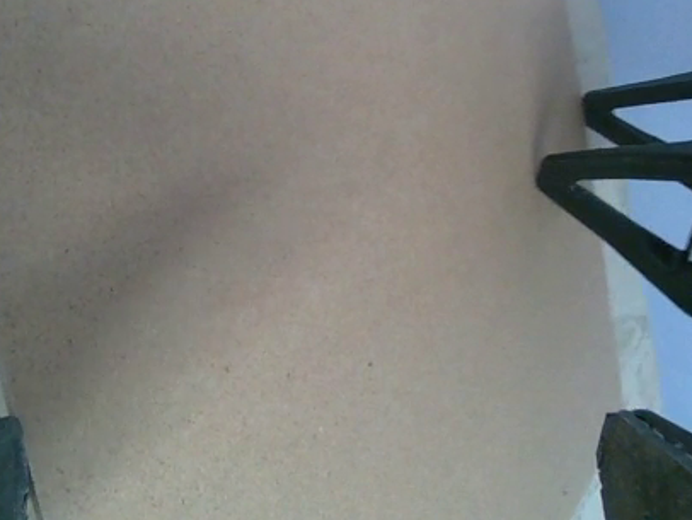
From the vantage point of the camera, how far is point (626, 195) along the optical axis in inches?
15.72

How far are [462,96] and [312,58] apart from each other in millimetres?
80

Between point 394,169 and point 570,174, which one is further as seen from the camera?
point 570,174

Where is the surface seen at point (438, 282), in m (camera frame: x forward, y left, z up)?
(0.236, -0.032, -0.007)

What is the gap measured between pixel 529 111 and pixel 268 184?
0.157m

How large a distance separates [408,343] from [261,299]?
0.215 ft

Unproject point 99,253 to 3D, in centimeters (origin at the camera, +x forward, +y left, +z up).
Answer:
(14.1, 5.3, 0.1)

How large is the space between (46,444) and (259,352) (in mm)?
58

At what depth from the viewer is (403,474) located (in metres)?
0.219

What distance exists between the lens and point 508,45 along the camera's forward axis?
10.90 inches

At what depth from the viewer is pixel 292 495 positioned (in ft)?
0.597

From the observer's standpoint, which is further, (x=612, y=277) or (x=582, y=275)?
(x=612, y=277)

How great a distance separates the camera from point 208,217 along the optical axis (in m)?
0.162

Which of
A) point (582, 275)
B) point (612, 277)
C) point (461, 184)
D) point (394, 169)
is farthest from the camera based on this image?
point (612, 277)

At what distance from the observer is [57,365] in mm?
133

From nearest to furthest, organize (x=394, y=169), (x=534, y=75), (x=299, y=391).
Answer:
(x=299, y=391)
(x=394, y=169)
(x=534, y=75)

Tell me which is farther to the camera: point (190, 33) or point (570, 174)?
point (570, 174)

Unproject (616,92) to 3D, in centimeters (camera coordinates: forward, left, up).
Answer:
(32.0, -12.9, 8.0)

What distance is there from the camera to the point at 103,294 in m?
0.141

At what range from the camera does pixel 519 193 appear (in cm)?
28.0

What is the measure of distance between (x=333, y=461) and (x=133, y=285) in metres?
0.082

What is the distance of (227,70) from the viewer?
6.57 inches

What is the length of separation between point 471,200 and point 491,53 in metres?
0.063
